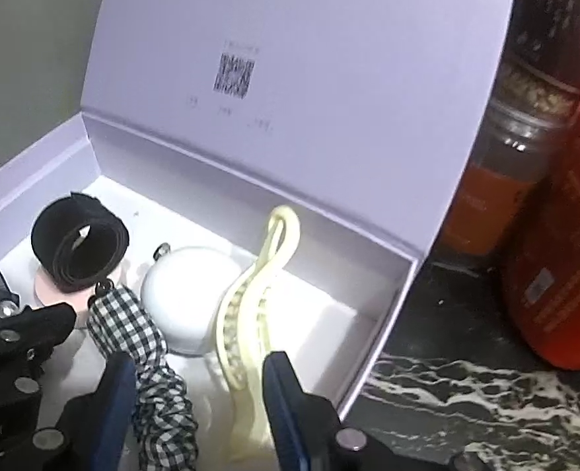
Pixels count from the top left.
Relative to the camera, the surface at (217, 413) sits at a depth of 7 inches.
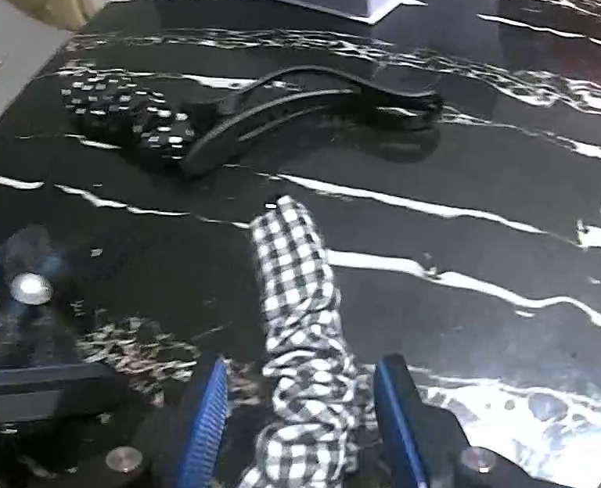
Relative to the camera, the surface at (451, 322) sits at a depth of 6 inches.
